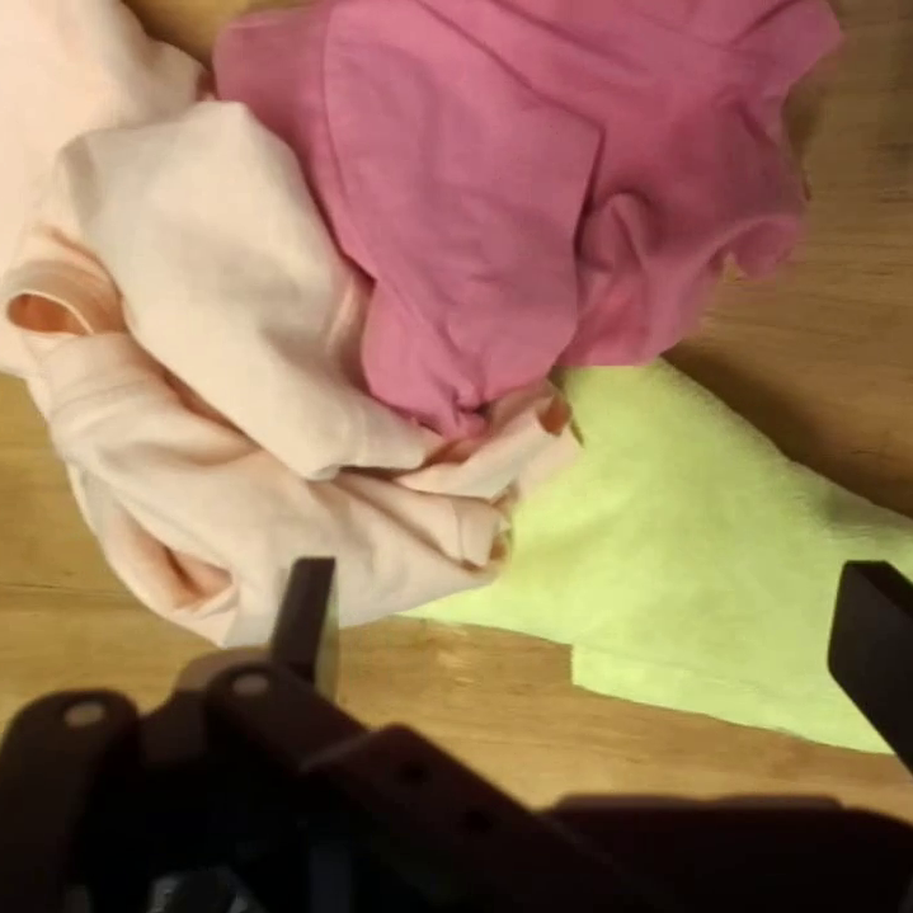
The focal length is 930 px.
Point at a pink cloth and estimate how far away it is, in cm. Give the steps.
Location: (210, 427)
Opposite edges: (49, 426), (294, 158)
Span in pixels = √((294 − 49)² + (426 − 158)²) = 363 px
Actual span ≈ 9.8 cm
Distance = focal length × actual span ÷ span in pixels = 930 × 9.8 ÷ 363 = 25.1 cm
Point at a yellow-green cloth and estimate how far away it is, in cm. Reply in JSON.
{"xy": [683, 541], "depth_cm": 31.9}
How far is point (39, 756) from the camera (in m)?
0.100
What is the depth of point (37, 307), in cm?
31.0
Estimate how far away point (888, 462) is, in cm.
32.6
